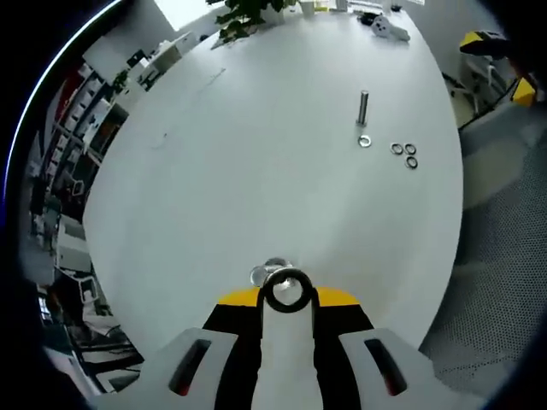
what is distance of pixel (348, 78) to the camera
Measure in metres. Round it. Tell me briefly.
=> Pixel (348, 78) has a depth from the camera of 0.27 m.
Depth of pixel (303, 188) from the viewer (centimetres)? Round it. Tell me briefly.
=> Looking through the camera, pixel (303, 188) is about 22 cm away.
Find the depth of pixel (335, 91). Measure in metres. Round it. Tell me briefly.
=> The range from the camera to pixel (335, 91) is 0.26 m.
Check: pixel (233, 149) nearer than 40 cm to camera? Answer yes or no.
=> yes
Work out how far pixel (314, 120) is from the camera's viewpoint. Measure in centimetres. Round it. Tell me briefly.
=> From the lens, pixel (314, 120) is about 25 cm away.
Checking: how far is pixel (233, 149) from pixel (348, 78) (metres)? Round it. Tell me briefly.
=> The 3D distance between pixel (233, 149) and pixel (348, 78) comes to 0.26 m.
